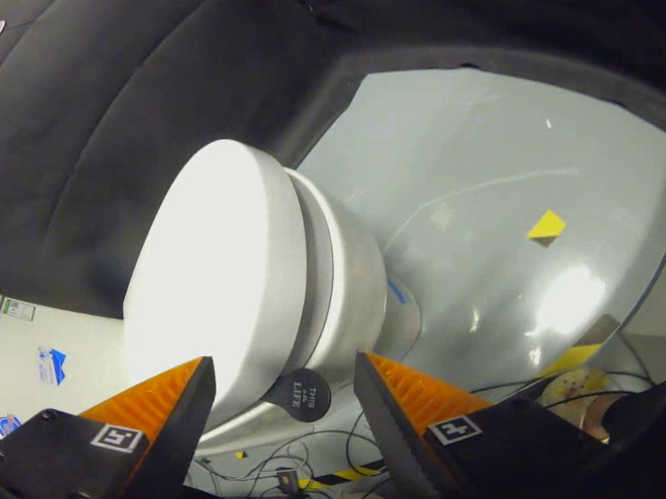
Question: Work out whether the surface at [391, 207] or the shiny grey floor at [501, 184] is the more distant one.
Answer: The surface at [391, 207]

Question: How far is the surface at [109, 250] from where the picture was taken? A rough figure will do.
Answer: 73cm

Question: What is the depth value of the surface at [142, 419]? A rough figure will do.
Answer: 8cm

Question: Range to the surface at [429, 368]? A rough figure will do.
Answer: 46cm

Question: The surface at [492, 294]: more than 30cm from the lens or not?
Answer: Yes

